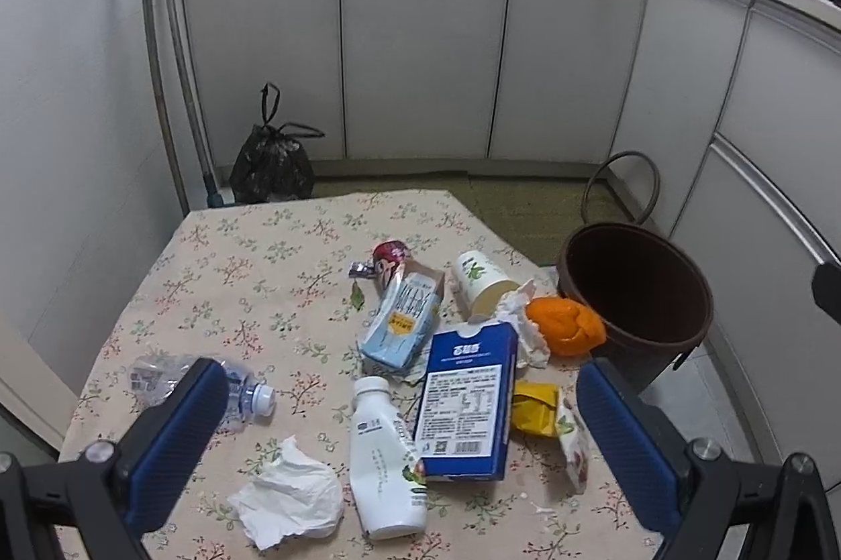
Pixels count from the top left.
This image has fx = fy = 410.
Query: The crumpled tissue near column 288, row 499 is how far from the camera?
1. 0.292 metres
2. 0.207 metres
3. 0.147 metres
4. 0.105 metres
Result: 1.
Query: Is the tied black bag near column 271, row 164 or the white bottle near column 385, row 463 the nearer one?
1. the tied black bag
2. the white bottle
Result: 2.
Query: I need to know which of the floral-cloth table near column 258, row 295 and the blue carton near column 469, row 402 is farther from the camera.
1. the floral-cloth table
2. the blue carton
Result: 1.
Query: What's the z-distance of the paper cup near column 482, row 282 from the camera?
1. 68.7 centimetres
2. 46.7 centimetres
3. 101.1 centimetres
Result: 2.
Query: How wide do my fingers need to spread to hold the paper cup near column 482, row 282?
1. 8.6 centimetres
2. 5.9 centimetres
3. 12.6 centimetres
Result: 2.
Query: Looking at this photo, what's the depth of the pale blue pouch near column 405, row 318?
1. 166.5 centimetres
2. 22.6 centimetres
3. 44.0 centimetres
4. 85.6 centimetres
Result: 3.
